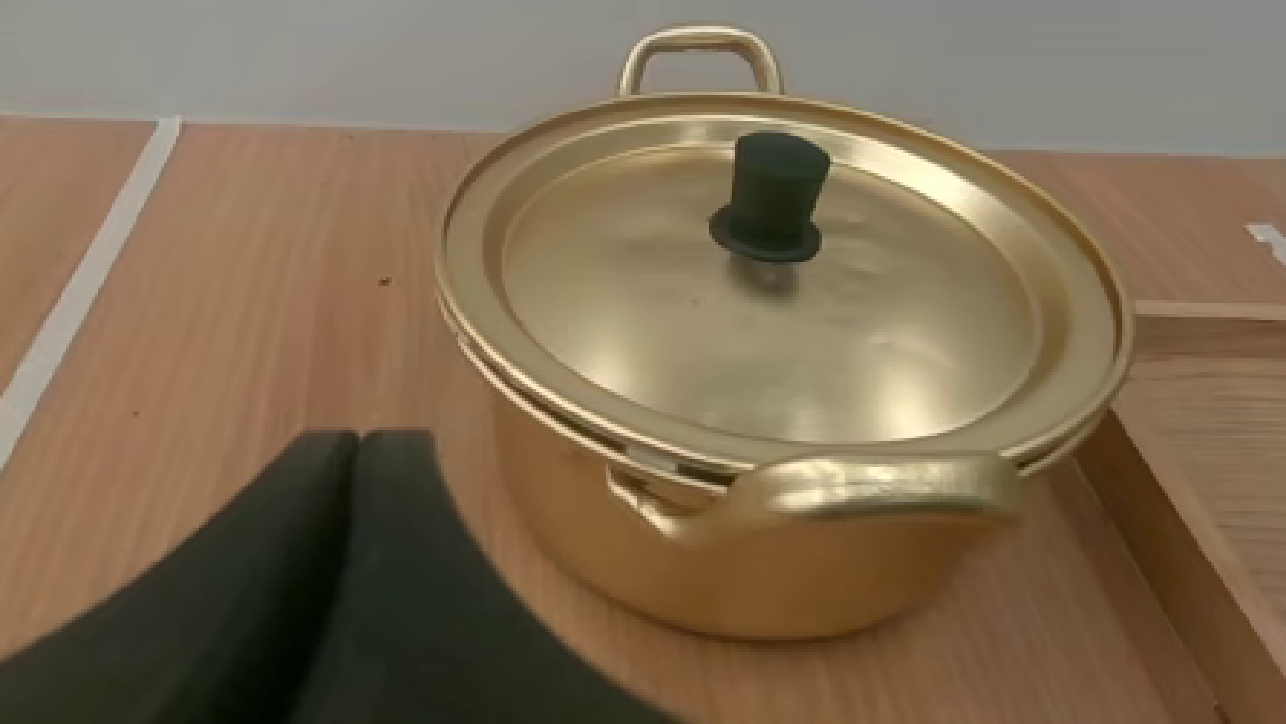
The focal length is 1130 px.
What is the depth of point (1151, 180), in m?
0.48
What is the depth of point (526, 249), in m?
0.29
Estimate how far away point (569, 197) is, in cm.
31.6
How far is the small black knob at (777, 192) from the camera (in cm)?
28.0
